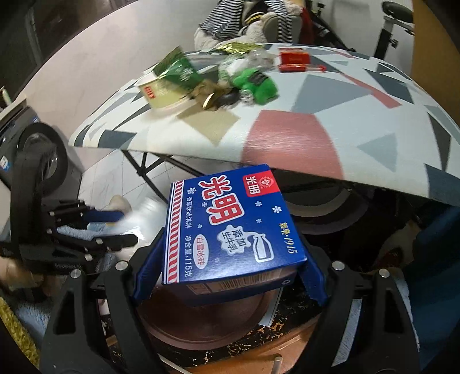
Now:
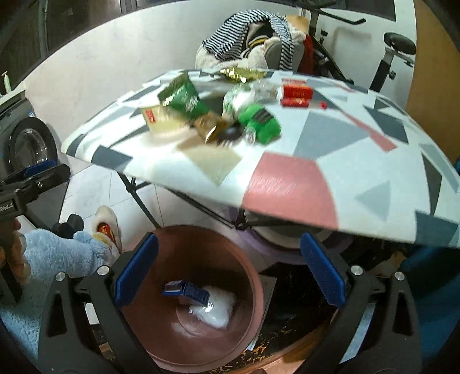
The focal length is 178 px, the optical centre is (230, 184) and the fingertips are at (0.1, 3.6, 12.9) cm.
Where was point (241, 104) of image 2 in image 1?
[236, 70]
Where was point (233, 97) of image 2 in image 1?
[228, 64]
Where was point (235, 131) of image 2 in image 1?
[233, 96]
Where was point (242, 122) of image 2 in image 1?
[237, 86]
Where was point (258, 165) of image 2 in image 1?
[256, 122]
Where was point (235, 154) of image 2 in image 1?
[233, 114]
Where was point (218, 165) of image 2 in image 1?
[217, 126]
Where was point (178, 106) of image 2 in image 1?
[173, 78]
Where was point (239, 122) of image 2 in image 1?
[235, 86]
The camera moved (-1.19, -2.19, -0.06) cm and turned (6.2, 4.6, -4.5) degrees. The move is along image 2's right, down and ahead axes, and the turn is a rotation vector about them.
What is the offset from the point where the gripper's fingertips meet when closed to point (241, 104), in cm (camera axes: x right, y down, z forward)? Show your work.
Match in image 1: (236, 70)
Lens distortion: too large to triangulate
Depth by eye: about 19.8 cm
Right of the camera: about 1.4 cm
Down from the camera: about -9.6 cm
Offset = (right, down, depth) - fingertips = (1.4, -9.6, 19.8) - (0.1, 3.6, 12.9) = (1.3, -13.2, 6.9) cm
Between the fingers? no
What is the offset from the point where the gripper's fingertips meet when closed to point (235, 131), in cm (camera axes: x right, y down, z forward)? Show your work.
Match in image 1: (233, 96)
Lens distortion: too large to triangulate
Depth by eye: about 20.5 cm
Right of the camera: about 0.6 cm
Down from the camera: about -6.3 cm
Offset = (right, down, depth) - fingertips = (0.6, -6.3, 20.5) - (0.1, 3.6, 12.9) = (0.5, -9.9, 7.6) cm
Between the fingers? no
